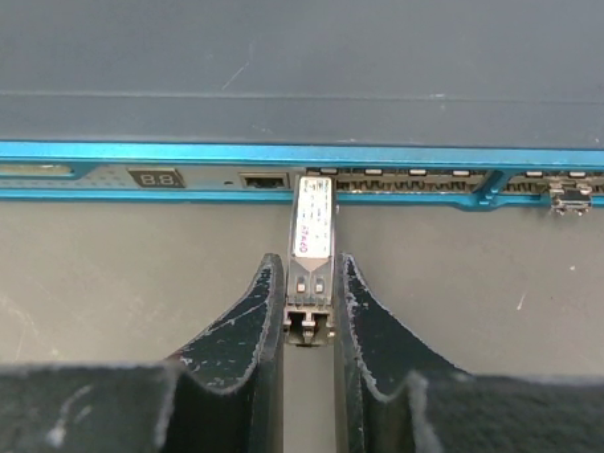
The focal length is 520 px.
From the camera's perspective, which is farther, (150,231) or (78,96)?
(150,231)

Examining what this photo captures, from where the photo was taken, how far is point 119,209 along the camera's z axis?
0.191m

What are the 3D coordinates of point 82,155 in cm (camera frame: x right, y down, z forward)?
(-6.3, -2.1, 15.1)

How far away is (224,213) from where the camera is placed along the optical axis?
0.190 metres

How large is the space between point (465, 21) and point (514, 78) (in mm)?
26

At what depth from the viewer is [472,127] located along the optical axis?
0.496 ft

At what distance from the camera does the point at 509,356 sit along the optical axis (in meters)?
0.171

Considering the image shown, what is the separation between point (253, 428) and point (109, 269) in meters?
0.149

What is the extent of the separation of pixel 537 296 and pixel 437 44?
9.2 cm

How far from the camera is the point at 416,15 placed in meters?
0.165

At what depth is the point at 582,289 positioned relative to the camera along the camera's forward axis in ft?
0.582

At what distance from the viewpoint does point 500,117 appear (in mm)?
152

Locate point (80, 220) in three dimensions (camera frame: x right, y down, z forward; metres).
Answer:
(-0.080, -0.002, 0.190)

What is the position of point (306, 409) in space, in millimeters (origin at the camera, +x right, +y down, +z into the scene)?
(1, 31, 91)

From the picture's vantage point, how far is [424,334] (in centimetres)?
17.4

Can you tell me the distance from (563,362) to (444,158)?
0.270 ft

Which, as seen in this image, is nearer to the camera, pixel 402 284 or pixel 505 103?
pixel 505 103

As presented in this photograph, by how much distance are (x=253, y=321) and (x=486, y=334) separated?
10.7 cm

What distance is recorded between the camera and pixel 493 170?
0.160m

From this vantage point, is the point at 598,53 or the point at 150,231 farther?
the point at 150,231
